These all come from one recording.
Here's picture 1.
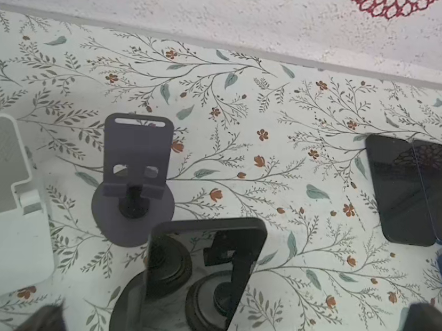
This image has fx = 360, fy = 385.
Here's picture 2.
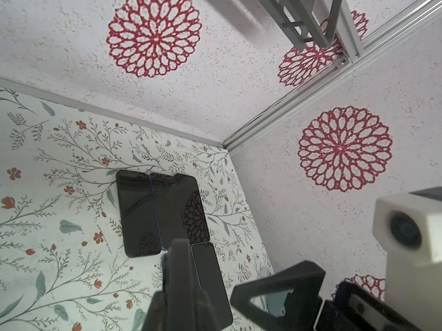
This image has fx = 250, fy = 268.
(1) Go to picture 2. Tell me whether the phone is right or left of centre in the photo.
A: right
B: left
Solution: B
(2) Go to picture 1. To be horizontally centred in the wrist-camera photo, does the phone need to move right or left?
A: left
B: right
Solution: A
